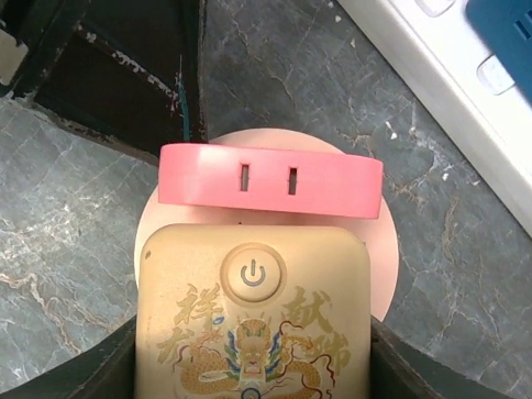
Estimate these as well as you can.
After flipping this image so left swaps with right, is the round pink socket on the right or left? left
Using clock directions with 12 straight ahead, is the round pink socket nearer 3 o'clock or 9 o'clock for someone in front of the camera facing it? 9 o'clock
